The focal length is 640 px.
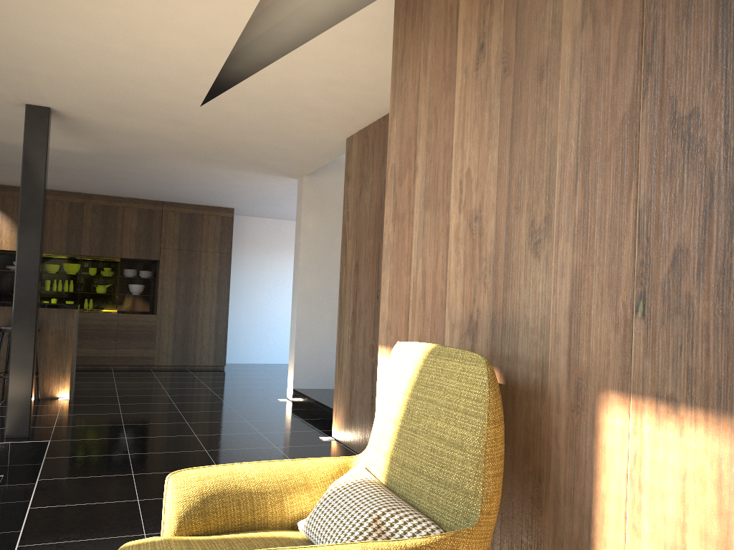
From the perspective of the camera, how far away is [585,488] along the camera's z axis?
164cm

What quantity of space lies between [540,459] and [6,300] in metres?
10.3

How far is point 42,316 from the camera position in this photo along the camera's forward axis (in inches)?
274

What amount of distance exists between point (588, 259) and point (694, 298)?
34 cm

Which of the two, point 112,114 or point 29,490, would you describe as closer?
point 29,490

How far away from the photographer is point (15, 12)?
343 cm

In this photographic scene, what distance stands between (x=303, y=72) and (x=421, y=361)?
2.77 metres

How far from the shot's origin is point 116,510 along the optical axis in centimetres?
353

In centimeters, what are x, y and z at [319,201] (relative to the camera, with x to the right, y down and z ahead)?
(-58, -99, 768)

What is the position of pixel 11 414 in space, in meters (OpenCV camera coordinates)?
(-2.84, 1.04, 5.07)

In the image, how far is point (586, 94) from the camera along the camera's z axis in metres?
1.72

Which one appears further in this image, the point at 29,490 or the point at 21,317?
the point at 21,317

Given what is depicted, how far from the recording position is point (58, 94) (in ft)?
15.9

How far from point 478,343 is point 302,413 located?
492 cm

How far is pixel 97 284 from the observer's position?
10208 mm

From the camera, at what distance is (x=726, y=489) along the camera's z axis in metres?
1.28

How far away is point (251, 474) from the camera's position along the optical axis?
2.03 m

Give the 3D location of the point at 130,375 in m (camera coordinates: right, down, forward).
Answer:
(-3.42, 1.33, 9.19)

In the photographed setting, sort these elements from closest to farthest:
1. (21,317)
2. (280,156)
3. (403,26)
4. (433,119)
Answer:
(433,119) < (403,26) < (21,317) < (280,156)

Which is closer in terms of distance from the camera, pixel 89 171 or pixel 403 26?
pixel 403 26

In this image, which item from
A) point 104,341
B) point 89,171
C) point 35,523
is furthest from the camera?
point 104,341

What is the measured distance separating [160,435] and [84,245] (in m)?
5.39

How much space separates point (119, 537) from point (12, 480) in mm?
1940
